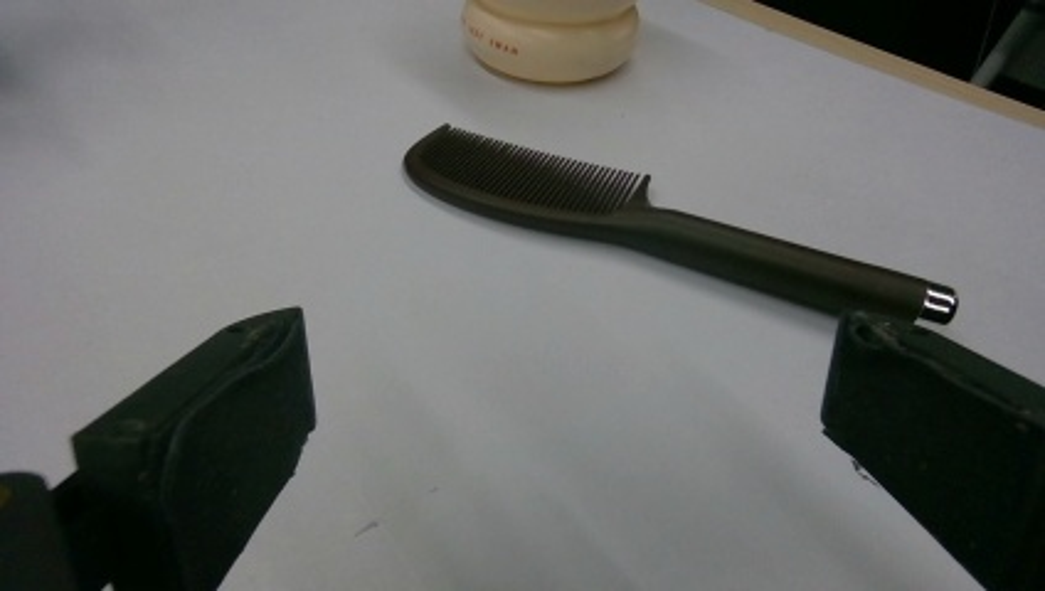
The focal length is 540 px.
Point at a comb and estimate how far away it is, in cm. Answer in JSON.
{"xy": [642, 222], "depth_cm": 20.2}
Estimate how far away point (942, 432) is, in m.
0.07
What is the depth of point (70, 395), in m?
0.16
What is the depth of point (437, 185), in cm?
22.3
